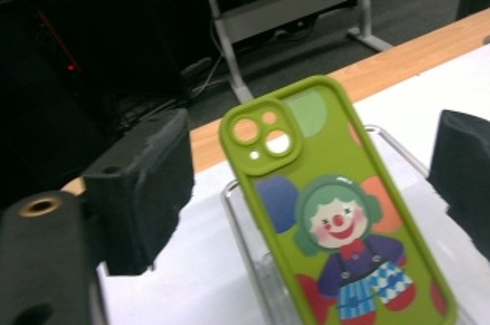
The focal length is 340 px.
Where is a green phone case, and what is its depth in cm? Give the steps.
Location: (358, 271)
Edge pixels: (272, 253), (397, 190)
Apparent size = √((397 - 272)² + (253 - 190)²) = 140 px
Physical size ≈ 7.3 cm
Distance = focal length · physical size / apparent size = 340 · 7.3 / 140 = 17.7 cm
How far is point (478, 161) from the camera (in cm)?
8.3
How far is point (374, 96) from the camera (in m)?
0.347
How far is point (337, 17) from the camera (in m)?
2.142
